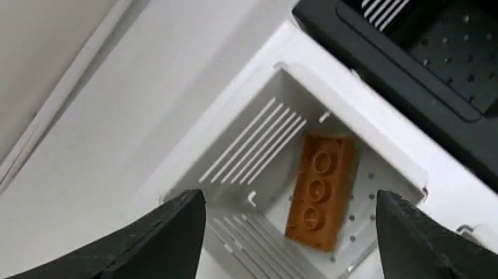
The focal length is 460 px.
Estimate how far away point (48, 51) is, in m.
0.344
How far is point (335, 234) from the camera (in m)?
0.270
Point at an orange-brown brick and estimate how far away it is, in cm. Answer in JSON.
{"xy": [326, 163], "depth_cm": 26.9}
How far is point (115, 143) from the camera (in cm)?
33.7
